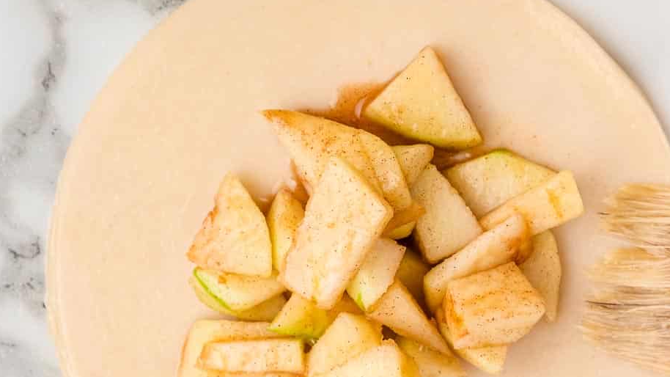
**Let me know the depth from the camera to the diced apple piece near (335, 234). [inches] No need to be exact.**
14 inches

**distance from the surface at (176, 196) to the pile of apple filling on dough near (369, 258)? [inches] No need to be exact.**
2 inches

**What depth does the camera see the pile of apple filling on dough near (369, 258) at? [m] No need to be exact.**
0.37 metres

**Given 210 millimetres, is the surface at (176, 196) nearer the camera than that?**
no

